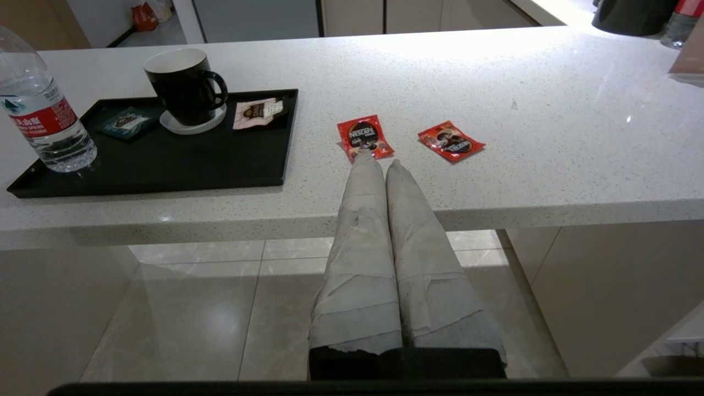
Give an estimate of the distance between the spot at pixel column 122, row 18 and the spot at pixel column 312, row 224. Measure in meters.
about 4.159 meters

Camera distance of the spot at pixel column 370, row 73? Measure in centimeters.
about 69.7 centimeters

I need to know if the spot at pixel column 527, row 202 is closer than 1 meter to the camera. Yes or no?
yes

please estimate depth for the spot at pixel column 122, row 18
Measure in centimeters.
about 342.7 centimeters

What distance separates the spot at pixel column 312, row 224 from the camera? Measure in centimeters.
about 42.6 centimeters

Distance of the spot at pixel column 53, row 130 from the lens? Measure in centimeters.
about 45.0 centimeters

